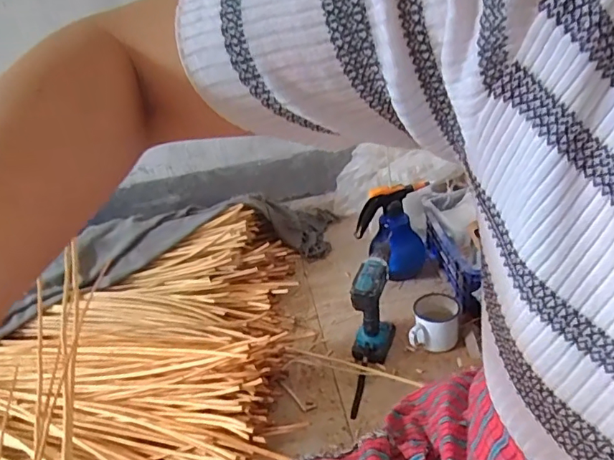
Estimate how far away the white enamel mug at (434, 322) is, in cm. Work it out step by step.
Endpoints: (434, 292), (434, 353)
True size ~ 13.1 cm
Apparent size = 353 - 292 = 61 px
Focal length ~ 510 px
Depth = focal length * true size / apparent size = 510 * 13.1 / 61 = 109.5 cm
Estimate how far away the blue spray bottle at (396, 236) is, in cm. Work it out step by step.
Endpoints: (395, 185), (395, 281)
True size ~ 24.0 cm
Apparent size = 281 - 185 = 96 px
Depth = focal length * true size / apparent size = 510 * 24.0 / 96 = 127.5 cm
